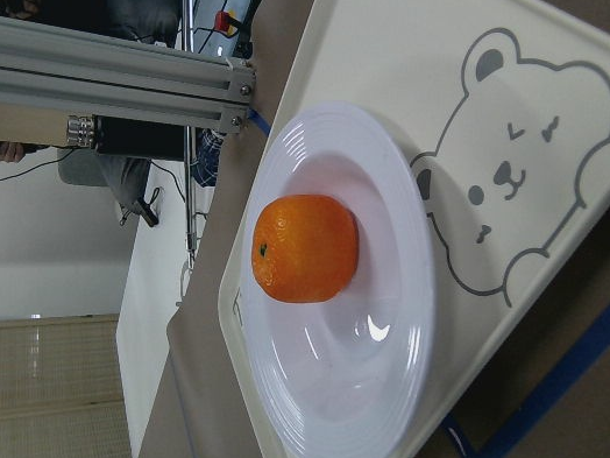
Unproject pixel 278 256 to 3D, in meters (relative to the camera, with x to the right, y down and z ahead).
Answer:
(-0.016, 0.017, 0.324)

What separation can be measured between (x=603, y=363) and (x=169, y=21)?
3.896 ft

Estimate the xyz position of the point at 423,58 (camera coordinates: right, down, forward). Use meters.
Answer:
(0.066, -0.095, 0.296)

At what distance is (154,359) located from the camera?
1.243 meters

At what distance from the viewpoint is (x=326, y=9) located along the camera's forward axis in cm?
38.3

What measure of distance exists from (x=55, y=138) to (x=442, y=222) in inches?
39.30

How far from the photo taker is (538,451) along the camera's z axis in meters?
0.228

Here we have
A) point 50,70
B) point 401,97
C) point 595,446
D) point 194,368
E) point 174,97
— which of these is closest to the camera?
point 595,446

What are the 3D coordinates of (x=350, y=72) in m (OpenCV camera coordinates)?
(0.031, -0.106, 0.360)

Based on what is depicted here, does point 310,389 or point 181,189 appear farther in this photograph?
point 181,189

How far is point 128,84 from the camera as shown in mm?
461

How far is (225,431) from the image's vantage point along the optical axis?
0.550 meters

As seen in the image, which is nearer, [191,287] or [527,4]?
[527,4]

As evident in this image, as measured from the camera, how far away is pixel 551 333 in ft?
0.734

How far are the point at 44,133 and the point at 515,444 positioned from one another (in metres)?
1.065

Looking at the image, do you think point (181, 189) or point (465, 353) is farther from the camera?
point (181, 189)

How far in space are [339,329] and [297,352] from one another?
0.053 m

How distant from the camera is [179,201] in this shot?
1.111 metres

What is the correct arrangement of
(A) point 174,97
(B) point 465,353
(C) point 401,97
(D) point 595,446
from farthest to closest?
(A) point 174,97
(C) point 401,97
(B) point 465,353
(D) point 595,446

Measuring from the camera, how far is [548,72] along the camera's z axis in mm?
224

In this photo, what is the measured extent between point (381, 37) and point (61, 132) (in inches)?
35.93

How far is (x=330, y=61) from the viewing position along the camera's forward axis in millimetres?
385

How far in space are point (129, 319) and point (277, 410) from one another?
4.021 feet
